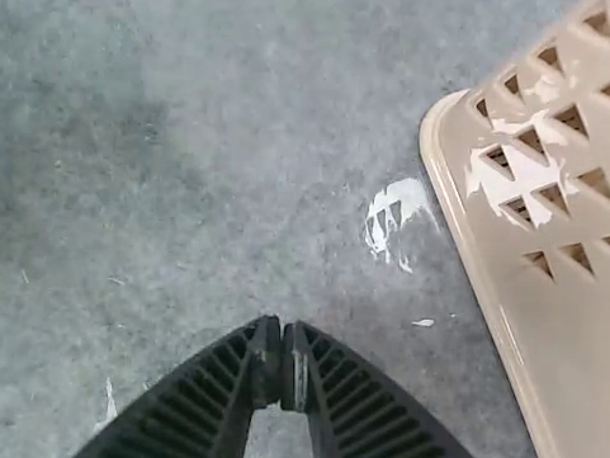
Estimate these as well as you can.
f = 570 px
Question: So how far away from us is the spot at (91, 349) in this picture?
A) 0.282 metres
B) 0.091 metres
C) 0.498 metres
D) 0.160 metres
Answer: D) 0.160 metres

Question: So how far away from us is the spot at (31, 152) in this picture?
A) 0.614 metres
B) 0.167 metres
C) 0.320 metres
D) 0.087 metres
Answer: B) 0.167 metres

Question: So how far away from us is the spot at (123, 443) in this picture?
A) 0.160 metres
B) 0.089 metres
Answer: B) 0.089 metres

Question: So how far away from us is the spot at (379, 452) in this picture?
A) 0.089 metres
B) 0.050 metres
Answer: A) 0.089 metres

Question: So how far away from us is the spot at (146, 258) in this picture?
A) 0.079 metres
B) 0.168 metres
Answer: B) 0.168 metres

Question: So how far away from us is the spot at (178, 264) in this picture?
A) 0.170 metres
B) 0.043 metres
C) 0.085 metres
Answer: A) 0.170 metres

